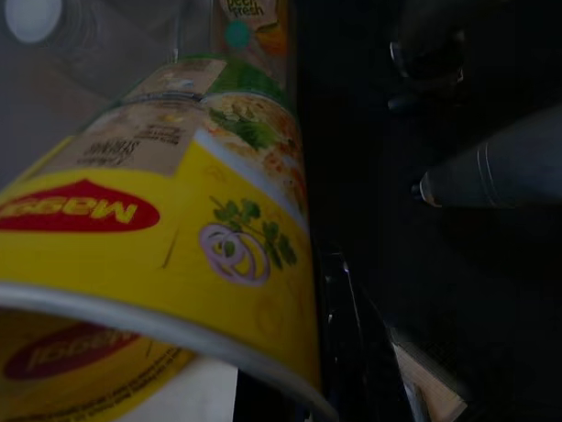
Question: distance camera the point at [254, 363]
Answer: 60 millimeters

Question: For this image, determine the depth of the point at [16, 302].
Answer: 53 millimeters

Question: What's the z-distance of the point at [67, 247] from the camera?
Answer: 61 millimeters

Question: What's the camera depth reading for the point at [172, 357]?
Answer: 102 millimeters

